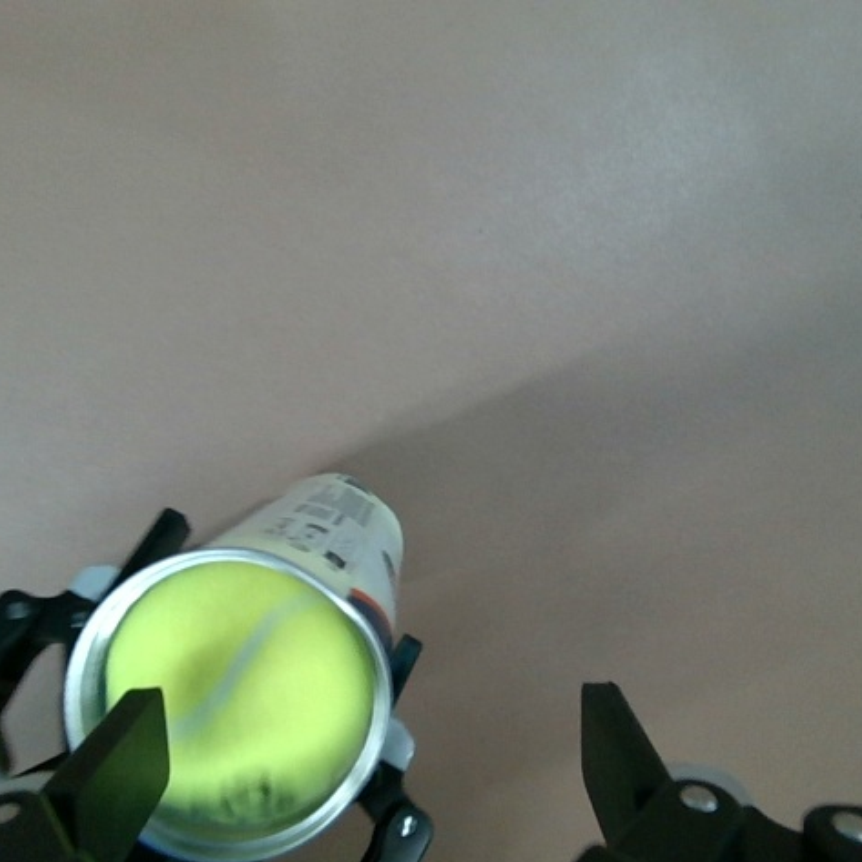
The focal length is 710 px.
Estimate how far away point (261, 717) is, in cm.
17.3
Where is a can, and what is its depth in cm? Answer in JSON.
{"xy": [301, 527], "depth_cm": 20.6}
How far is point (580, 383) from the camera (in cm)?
36.3
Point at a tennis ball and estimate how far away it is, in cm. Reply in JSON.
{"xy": [261, 666], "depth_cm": 17.4}
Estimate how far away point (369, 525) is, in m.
0.269
